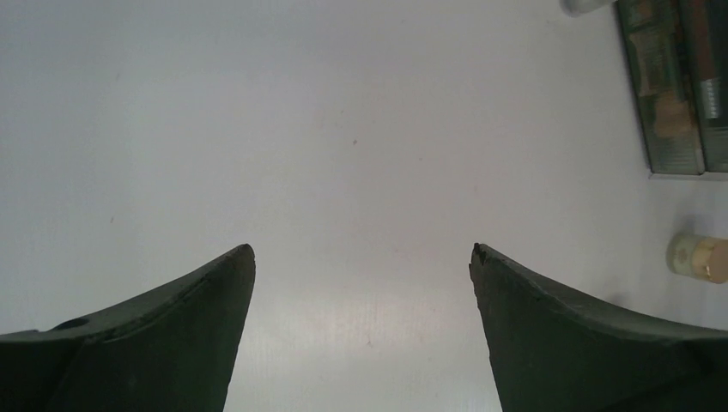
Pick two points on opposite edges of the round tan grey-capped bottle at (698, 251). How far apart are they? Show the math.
Actual size: about 5.3 cm
Edges: (695, 278), (701, 236)
Size in pixels = sqrt((701 - 695)^2 + (278 - 236)^2) = 42 px
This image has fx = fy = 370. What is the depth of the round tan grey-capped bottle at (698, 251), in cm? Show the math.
Distance from the camera = focal length * actual size / size in pixels = 370 * 5.3 / 42 = 46.7 cm
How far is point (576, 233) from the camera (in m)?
0.424
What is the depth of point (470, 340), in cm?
39.3
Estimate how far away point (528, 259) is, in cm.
40.6
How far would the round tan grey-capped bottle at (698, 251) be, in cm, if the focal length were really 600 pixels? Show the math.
Distance from the camera = focal length * actual size / size in pixels = 600 * 5.3 / 42 = 75.7 cm
